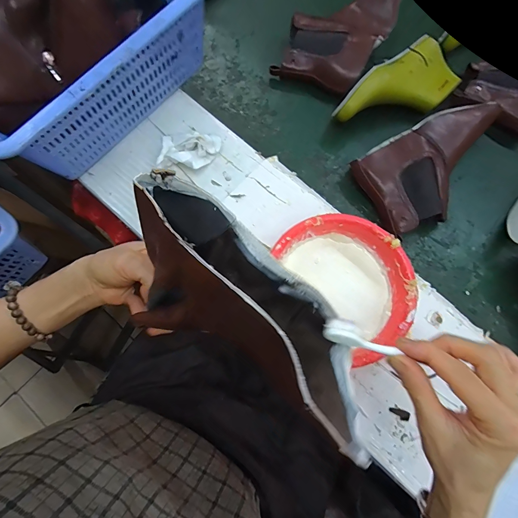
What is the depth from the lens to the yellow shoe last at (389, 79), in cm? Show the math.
Edges: (335, 118), (443, 52)
Real span parallel to the image plane ≈ 22.8 cm
Span in pixels = sqrt((443 - 335)^2 + (118 - 52)^2) = 127 px
Focal length ≈ 310 px
Distance = focal length * real span / span in pixels = 310 * 22.8 / 127 = 55.7 cm
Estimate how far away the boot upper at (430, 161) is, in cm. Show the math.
Edges: (360, 188), (500, 108)
Real span parallel to the image plane ≈ 27.0 cm
Span in pixels = sqrt((500 - 360)^2 + (188 - 108)^2) = 161 px
Distance = focal length * real span / span in pixels = 310 * 27.0 / 161 = 52.0 cm
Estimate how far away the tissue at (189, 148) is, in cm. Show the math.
Edges: (161, 147), (219, 151)
Real span parallel to the image plane ≈ 9.2 cm
Span in pixels = sqrt((219 - 161)^2 + (151 - 147)^2) = 58 px
Distance = focal length * real span / span in pixels = 310 * 9.2 / 58 = 49.2 cm
